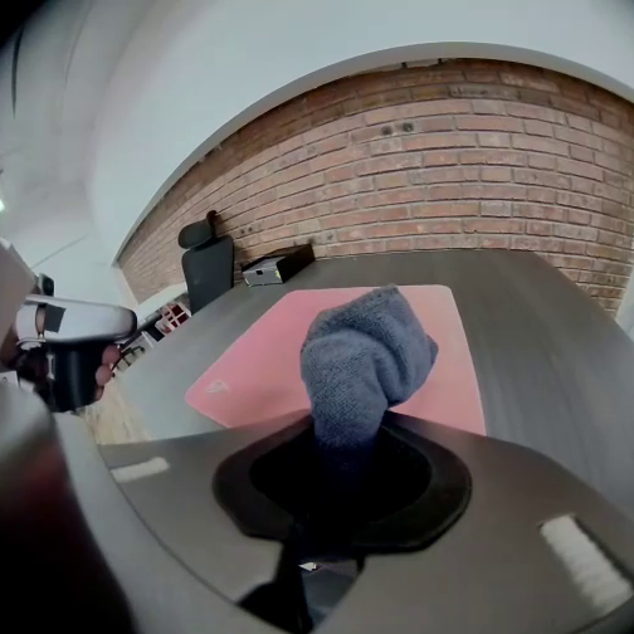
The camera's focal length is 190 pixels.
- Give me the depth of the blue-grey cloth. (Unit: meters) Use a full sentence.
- Looking through the camera, the blue-grey cloth is about 0.088 meters away.
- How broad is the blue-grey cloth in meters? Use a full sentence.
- Width-wise, the blue-grey cloth comes in at 0.057 meters.
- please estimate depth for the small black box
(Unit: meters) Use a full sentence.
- The small black box appears at a camera distance of 0.634 meters.
